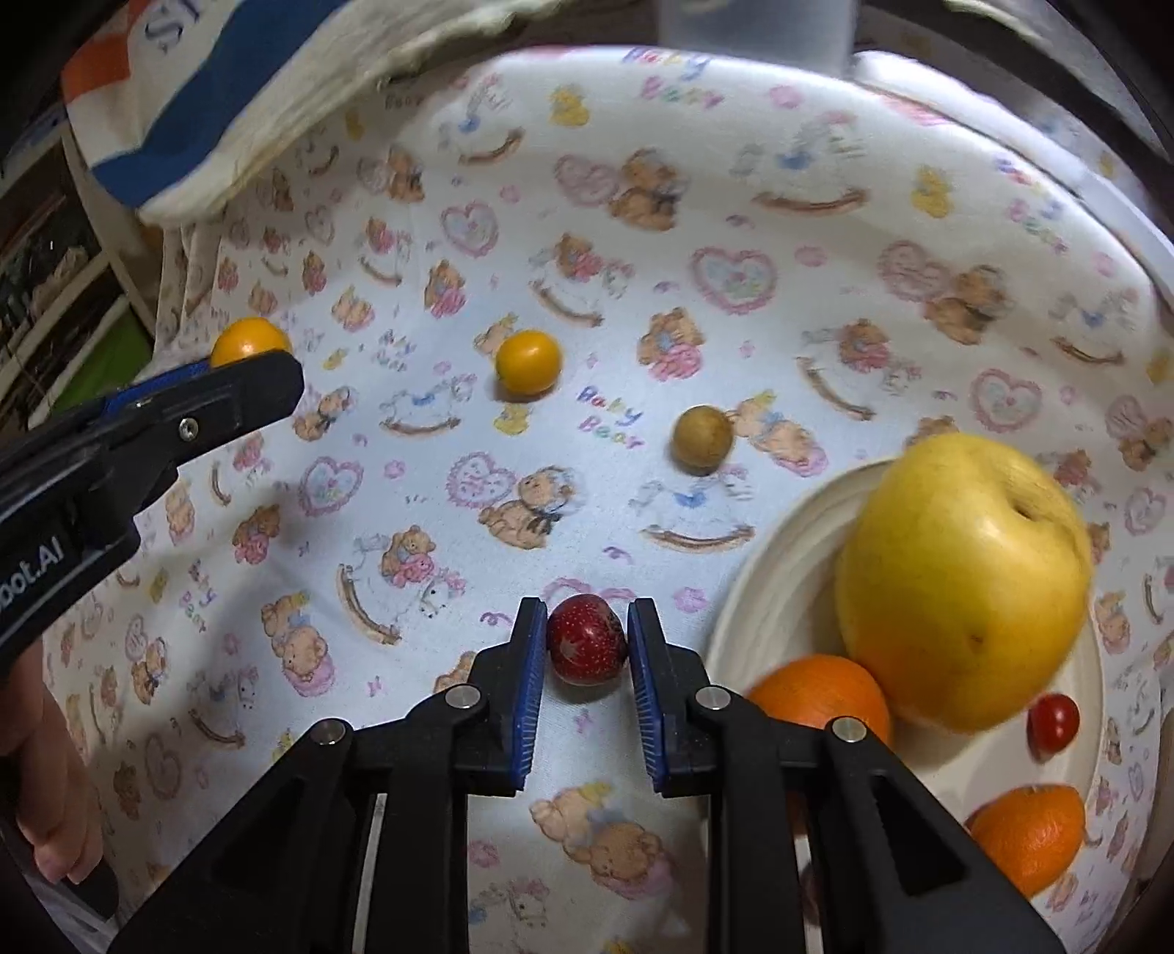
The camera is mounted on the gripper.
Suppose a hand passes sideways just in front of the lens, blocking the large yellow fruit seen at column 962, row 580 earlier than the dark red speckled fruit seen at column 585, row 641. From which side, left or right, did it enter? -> right
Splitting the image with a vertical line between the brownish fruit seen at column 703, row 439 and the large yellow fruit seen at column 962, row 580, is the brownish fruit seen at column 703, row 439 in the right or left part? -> left
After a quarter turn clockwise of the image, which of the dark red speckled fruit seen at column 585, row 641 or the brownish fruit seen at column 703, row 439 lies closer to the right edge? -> the brownish fruit
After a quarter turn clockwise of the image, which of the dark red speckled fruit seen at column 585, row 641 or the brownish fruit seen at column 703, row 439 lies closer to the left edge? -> the dark red speckled fruit
